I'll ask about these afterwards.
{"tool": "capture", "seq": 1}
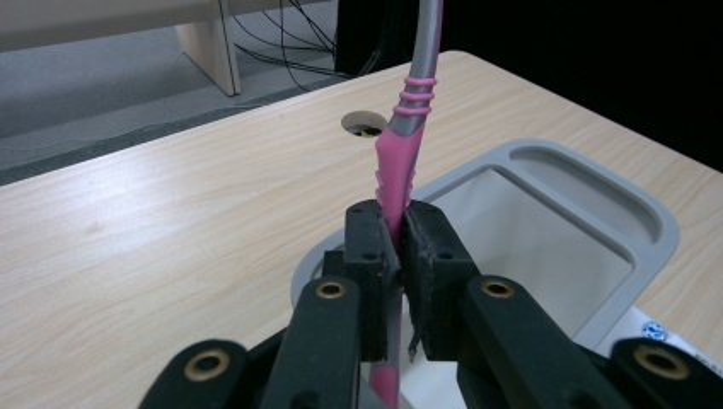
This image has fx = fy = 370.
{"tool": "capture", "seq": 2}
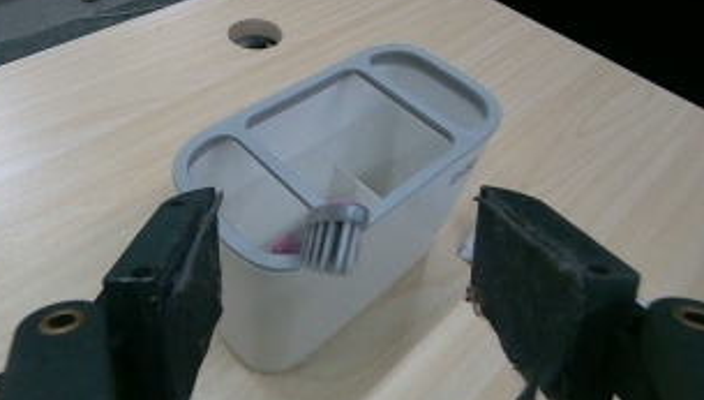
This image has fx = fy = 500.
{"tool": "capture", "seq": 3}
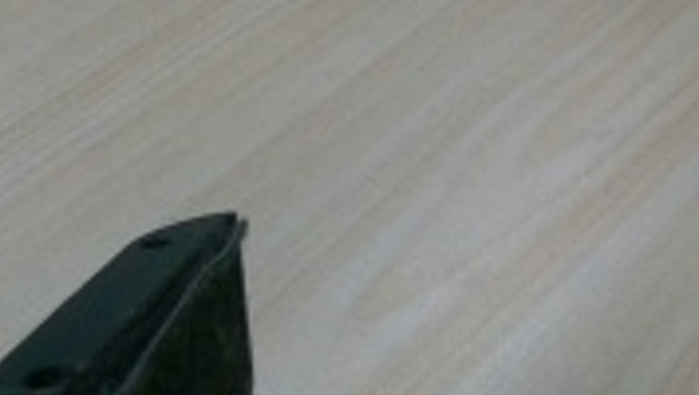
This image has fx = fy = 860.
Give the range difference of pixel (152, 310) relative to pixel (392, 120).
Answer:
-4.0in
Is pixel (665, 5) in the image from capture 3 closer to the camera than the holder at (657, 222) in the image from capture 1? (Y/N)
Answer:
N
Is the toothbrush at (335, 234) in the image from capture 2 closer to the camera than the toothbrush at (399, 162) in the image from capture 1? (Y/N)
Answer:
N
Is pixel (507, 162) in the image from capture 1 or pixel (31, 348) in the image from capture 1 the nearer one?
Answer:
pixel (507, 162) in the image from capture 1
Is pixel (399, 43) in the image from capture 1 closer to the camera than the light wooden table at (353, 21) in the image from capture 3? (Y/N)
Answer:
N
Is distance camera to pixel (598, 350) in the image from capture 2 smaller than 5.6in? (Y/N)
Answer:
Y
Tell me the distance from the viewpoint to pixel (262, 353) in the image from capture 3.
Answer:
6.1in
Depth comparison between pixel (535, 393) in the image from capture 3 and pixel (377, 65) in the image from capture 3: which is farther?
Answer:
pixel (377, 65) in the image from capture 3
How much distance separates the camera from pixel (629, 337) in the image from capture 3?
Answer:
6.0in
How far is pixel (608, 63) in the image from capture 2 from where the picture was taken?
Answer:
19.5in
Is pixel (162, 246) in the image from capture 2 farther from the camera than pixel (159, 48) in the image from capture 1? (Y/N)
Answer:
N
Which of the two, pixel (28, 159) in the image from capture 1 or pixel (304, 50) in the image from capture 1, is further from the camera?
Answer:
pixel (304, 50) in the image from capture 1
